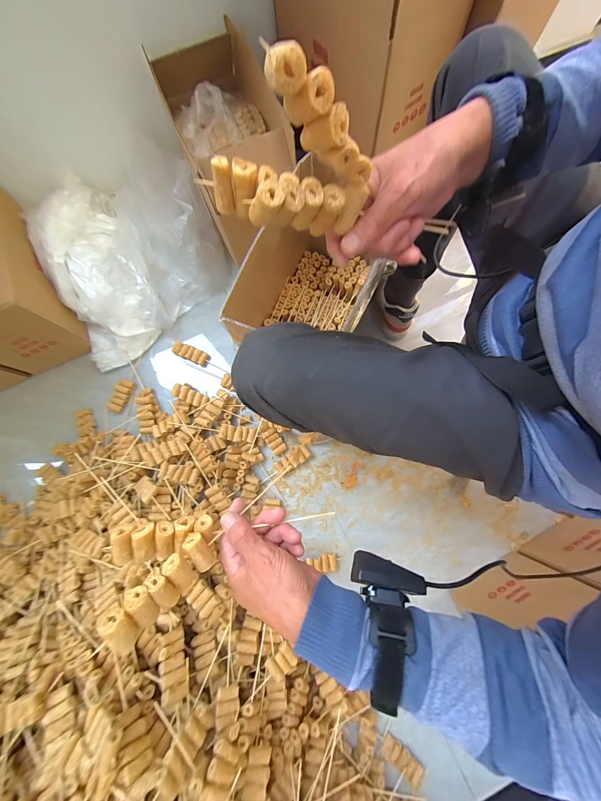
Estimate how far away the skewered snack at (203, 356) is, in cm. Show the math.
Endpoints: (173, 344), (228, 374)
Physical size ≈ 17.6 cm
Size in pixels = √((228 − 173)² + (374 − 344)²) = 63 px
Focal length ≈ 280 px
Distance = focal length × physical size / size in pixels = 280 × 17.6 / 63 = 78.2 cm
